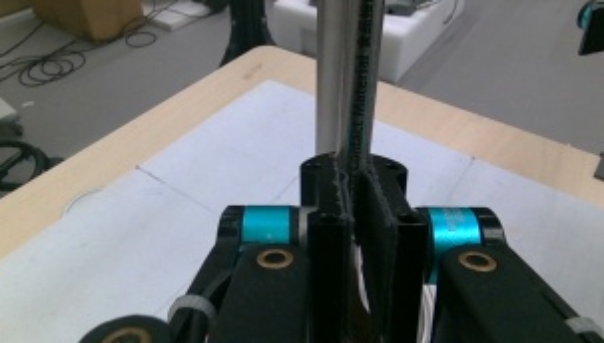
Relative to the camera, pixel 260,270 sits at a depth of 0.07 meters.
For pixel 92,16 versus pixel 220,8, the deeper object is pixel 220,8.
The actual distance between pixel 260,270 and pixel 601,60 is close to 2.42 meters.
The camera's distance to pixel 497,22 comes out to 2.26 meters.
Seen from the camera, pixel 475,60 lies at a depth of 1.96 meters.
As the crow flies, pixel 497,22 to pixel 182,18 is 1.63 meters.
The camera's distance to pixel 182,18 comes out to 2.18 meters.
The distance from the camera to pixel 601,60 is 1.97 meters.
